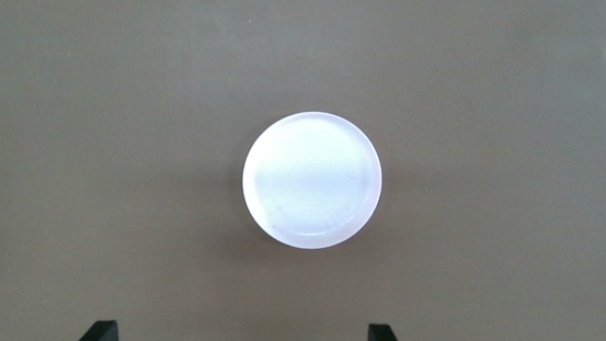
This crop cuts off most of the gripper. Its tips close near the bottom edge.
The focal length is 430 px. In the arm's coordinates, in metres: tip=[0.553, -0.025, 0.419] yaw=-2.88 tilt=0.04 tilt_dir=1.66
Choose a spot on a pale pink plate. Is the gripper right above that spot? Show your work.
Pale pink plate: pixel (312, 178)
Going straight down, the gripper lands at: (265, 176)
Gap right in the image ≈ 0.064 m
Gap up in the image ≈ -0.003 m
Image right, in the arm's axes = (cos(yaw), sin(yaw)) = (cos(-2.88), sin(-2.88)) = (-0.966, -0.259)
Image up, in the arm's axes = (-sin(yaw), cos(yaw)) = (0.259, -0.966)
Move = gap right × image right + gap up × image up = 0.064 × (-0.966, -0.259) + (-0.003) × (0.259, -0.966) = (-0.063, -0.014) m
New position = tip + move = (0.553, -0.025) + (-0.063, -0.014) = (0.490, -0.039) m
Length of the move = √((-0.063)² + (-0.014)²) = 0.065 m
Lined up (within 0.02 m)? 0.065 ≥ 0.02, so no
